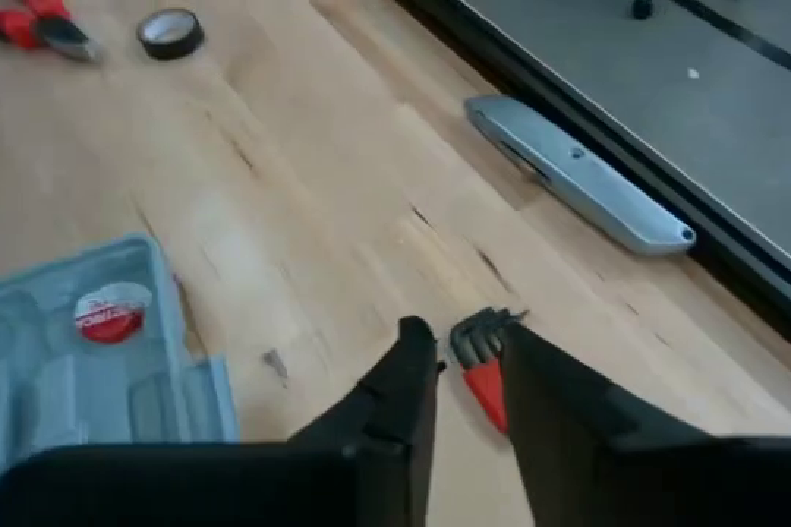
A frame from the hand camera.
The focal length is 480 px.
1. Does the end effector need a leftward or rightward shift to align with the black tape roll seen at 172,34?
Looks like left.
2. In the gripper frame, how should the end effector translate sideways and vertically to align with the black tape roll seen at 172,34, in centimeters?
The gripper should go 19.4 centimeters left and 9.1 centimeters up.
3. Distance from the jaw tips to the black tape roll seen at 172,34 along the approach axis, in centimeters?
That'd be 27.7 centimeters.
